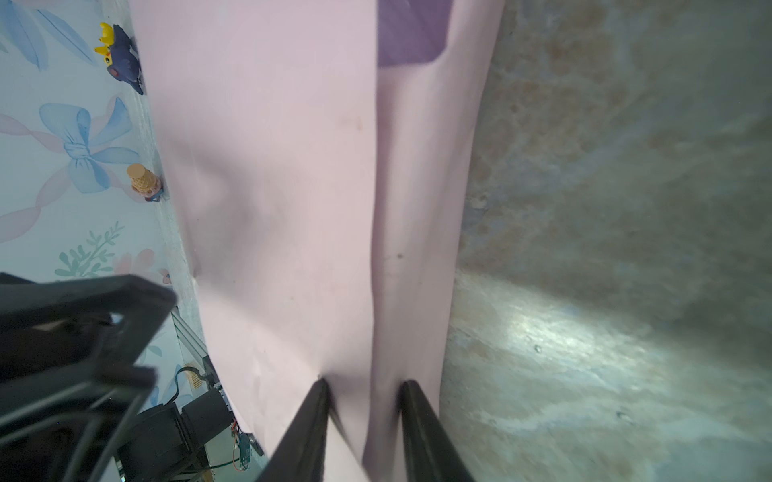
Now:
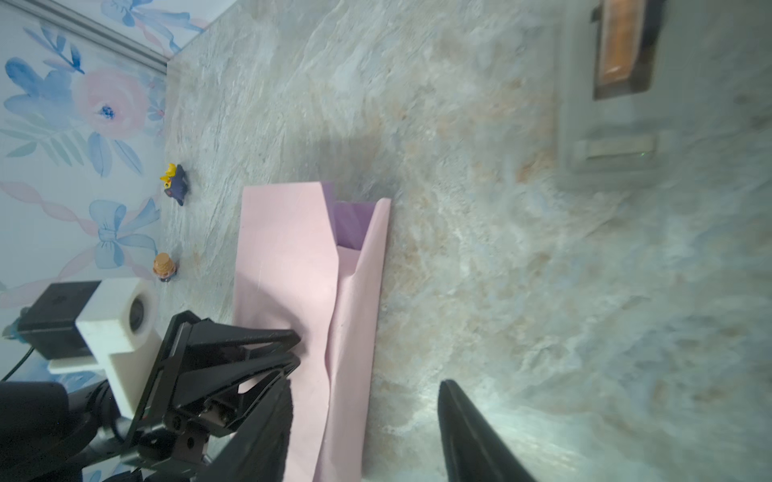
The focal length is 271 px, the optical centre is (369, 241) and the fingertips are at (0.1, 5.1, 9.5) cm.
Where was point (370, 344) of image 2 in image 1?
[449, 273]
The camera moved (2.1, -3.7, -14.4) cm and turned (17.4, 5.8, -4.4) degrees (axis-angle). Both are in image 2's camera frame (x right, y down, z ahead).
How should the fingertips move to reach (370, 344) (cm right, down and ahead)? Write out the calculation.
Match in image 1: (449, 273)
Lens distortion: small
Corrected for the turn = (449, 273) rotated by (-17.4, -5.8, 4.4) degrees = (419, 366)
Shift in x = 419 − 370 = 49 px
Pixels from centre = 419 − 369 = 50 px
Depth = (focal length × move right − pixels from centre × move ahead) ÷ shift = (271 × 2.1 − 50 × (-14.4)) ÷ 49 = (569.1 − (-720)) ÷ 49 = 1289.1 ÷ 49 = 26.3 cm
Right of the camera ≈ 0.2 cm
Down from the camera ≈ 9.4 cm
Offset = (right, down, depth) − fingertips = (0.2, 9.4, 26.3) − (0.1, 5.1, 9.5) = (0.1, 4.3, 16.8) cm
Is that point where the fingertips would close? no
